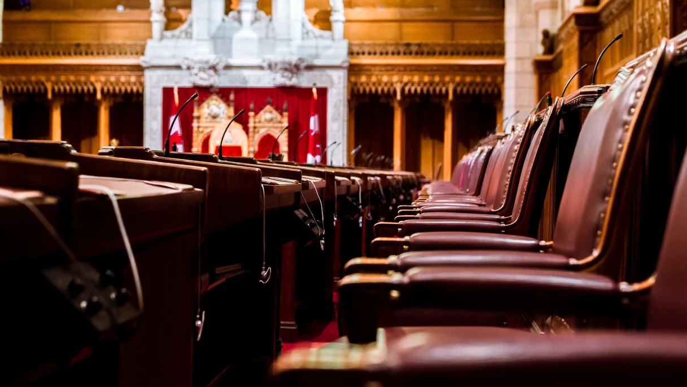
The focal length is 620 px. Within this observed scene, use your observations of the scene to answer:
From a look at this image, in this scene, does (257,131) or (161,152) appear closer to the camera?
(161,152)

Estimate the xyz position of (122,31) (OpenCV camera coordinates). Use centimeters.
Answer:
(-474, -349, 1332)

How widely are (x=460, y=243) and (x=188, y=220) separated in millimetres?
600

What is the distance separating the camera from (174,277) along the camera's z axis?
4.72 ft

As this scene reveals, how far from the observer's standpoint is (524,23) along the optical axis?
452 inches

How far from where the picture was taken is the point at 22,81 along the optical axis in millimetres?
12558

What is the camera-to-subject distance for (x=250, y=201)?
1.64 metres

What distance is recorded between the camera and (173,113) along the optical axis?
11977 mm

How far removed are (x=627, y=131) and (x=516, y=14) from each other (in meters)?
11.2

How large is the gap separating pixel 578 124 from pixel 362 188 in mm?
2163

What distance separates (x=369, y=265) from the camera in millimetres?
1102

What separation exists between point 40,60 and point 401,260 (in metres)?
13.2

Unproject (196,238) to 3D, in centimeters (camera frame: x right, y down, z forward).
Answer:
(-34, 10, 142)

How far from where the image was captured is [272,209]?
2.07m

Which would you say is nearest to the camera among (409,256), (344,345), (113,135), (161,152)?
(344,345)

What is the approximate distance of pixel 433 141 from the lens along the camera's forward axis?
45.6 ft

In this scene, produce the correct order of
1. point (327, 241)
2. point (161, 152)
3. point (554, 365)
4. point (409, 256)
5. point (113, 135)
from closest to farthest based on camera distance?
point (554, 365), point (409, 256), point (161, 152), point (327, 241), point (113, 135)

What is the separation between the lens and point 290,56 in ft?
37.9

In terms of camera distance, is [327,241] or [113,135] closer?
[327,241]

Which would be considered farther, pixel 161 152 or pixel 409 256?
pixel 161 152

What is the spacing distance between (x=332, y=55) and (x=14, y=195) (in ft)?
37.9

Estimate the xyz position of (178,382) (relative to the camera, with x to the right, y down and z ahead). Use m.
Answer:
(-0.40, 0.46, 1.52)

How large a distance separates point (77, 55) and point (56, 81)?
0.66 meters
